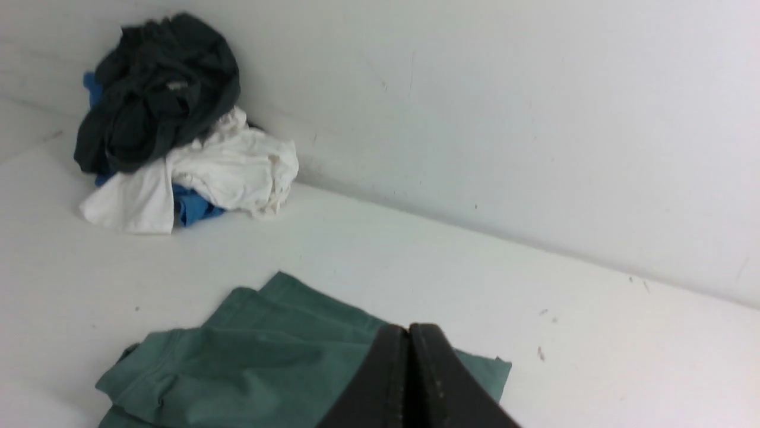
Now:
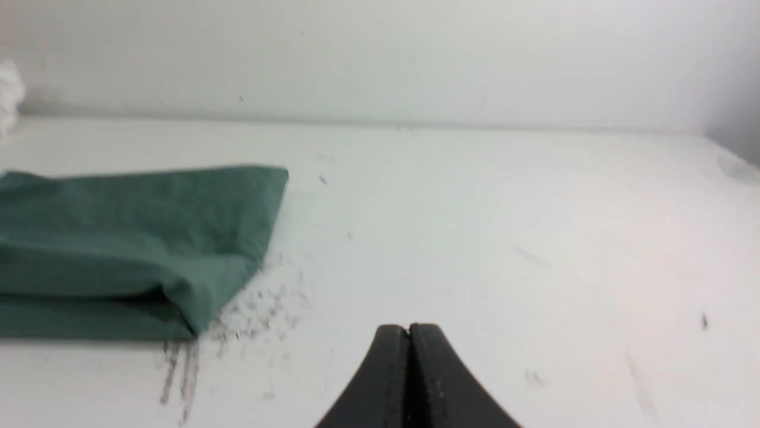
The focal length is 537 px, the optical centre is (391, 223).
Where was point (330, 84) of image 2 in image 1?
[569, 218]
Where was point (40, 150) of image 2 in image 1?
[304, 239]
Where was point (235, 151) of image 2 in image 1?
[463, 282]
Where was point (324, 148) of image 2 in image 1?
[549, 298]
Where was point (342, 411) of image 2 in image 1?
on the gripper
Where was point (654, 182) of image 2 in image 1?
out of view
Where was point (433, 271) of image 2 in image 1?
out of view
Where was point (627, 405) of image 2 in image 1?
out of view
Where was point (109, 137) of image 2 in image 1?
[358, 232]
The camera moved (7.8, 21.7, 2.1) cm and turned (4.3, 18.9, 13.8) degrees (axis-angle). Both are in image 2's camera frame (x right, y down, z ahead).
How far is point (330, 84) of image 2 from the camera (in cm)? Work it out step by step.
Match in image 1: (569, 218)
Lens distortion: small
With the camera's turn undone = (569, 218) rotated by (-4.3, -18.9, -13.8) degrees = (386, 238)
Parallax in y = 238 - 84 = 154 px
Pixels from centre = 238 - 223 = 15 px
Depth = (focal length · move down - pixels from centre · move ahead) / parallax = (537 · 21.7 - 15 · 2.1) / 154 = (11652.9 - 31.5) / 154 = 11621.4 / 154 = 75.5 cm
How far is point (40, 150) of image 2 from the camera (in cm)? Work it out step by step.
Match in image 1: (304, 239)
Lens distortion: small
With the camera's turn undone = (304, 239) rotated by (-4.3, -18.9, -13.8) degrees = (117, 330)
Parallax in y = 330 - 150 = 180 px
Pixels from centre = 330 - 223 = 107 px
Depth = (focal length · move down - pixels from centre · move ahead) / parallax = (537 · 21.7 - 107 · 2.1) / 180 = (11652.9 - 224.7) / 180 = 11428.2 / 180 = 63.5 cm
